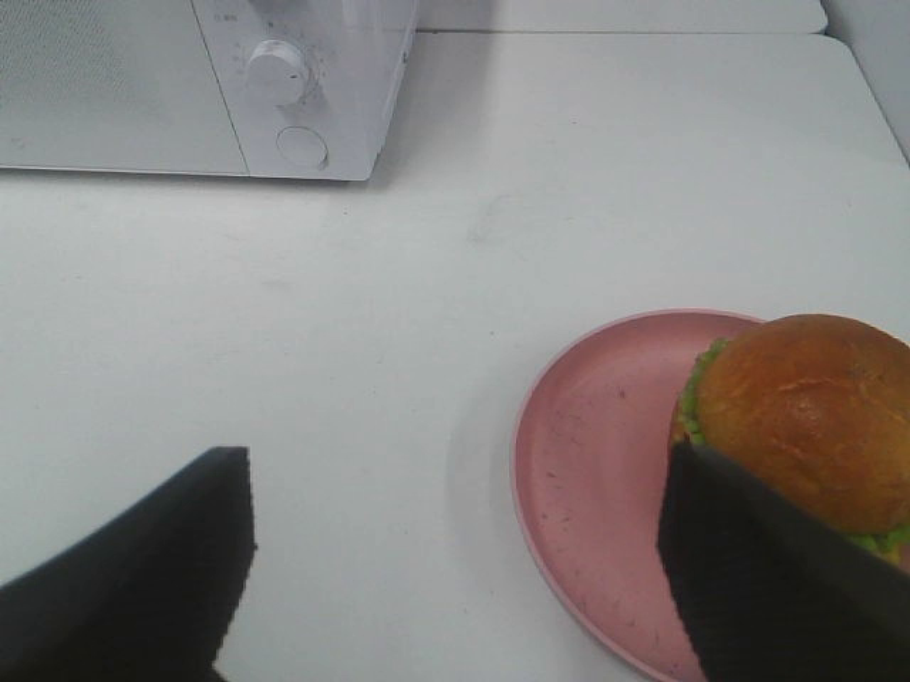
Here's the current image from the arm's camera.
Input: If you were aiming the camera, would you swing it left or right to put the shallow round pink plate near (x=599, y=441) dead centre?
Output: right
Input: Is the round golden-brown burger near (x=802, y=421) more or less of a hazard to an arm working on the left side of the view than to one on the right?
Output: less
